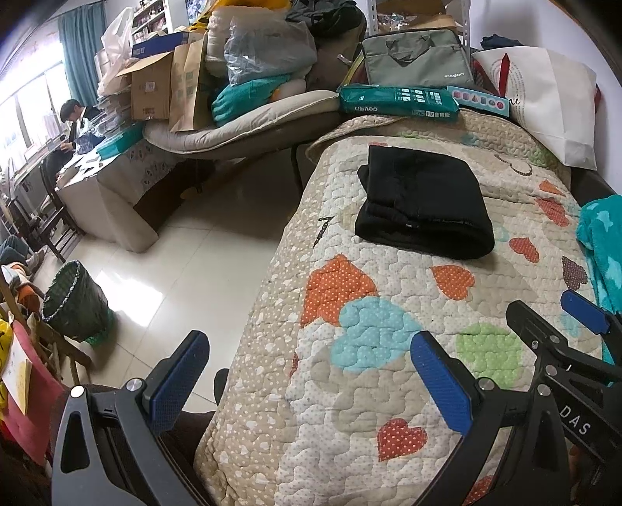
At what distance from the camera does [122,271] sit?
87.2 cm

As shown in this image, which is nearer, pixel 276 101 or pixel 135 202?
pixel 276 101

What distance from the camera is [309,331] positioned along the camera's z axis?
9.76 inches

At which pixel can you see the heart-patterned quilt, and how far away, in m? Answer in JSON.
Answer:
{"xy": [350, 389], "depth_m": 0.196}

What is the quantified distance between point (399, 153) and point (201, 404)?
0.71m

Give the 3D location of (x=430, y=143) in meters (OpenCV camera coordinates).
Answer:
(0.299, -0.296, 0.489)

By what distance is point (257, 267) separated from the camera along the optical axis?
78.6cm

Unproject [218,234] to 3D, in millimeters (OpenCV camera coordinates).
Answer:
(-377, -114, 927)

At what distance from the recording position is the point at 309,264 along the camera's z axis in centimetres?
31.6

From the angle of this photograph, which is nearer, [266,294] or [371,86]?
[266,294]

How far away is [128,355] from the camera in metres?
0.59

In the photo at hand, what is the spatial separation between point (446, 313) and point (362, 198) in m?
0.23

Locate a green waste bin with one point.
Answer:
[74,304]

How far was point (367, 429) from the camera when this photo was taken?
0.17m

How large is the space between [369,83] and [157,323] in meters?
1.14

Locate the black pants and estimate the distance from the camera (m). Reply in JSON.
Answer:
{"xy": [423, 202], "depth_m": 0.277}

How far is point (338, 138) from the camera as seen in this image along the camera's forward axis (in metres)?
0.56

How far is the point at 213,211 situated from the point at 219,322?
59.1 cm

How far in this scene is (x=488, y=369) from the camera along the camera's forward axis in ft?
0.59

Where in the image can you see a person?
[74, 120]

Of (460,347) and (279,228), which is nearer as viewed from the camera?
(460,347)
